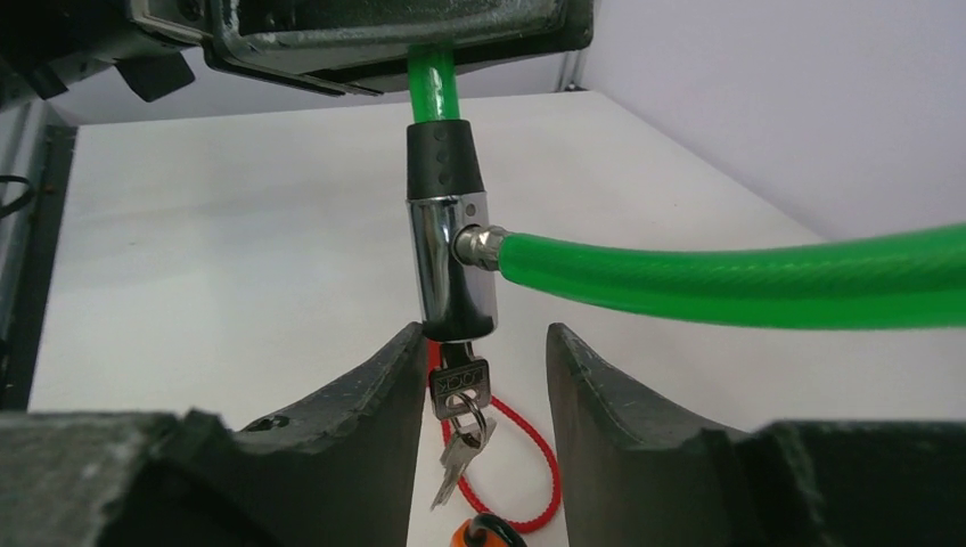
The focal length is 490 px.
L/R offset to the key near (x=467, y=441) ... left: 5 millimeters
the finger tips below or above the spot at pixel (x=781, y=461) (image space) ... above
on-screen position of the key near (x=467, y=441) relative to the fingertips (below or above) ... below
